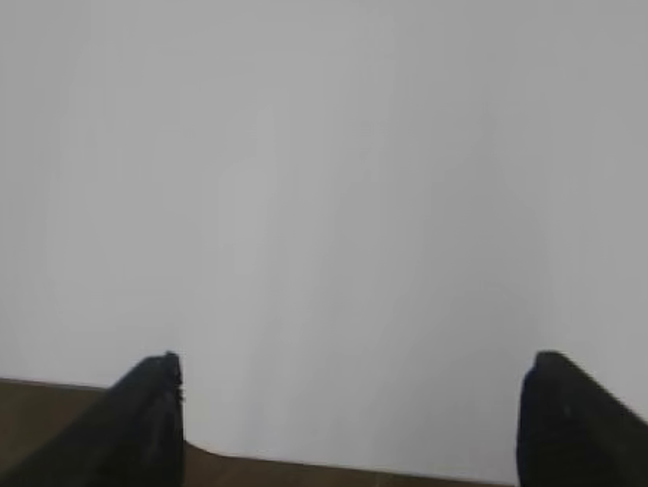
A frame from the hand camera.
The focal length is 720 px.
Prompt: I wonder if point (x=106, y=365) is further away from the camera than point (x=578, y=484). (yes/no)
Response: Yes

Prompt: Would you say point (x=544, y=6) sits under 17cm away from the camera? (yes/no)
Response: No

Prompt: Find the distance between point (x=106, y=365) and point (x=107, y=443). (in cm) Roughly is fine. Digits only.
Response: 27

